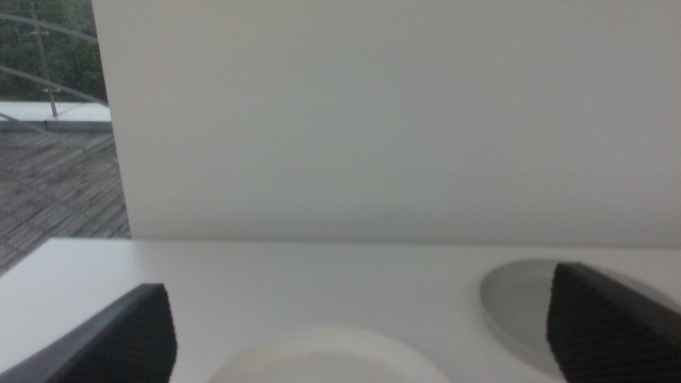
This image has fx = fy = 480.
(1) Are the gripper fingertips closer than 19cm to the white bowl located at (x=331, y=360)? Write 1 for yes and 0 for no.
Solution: 0
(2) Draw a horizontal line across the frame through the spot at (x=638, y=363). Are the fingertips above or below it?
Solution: above
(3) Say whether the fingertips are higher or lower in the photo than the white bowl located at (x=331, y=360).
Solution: higher
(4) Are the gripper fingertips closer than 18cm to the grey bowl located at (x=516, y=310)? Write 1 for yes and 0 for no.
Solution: 0
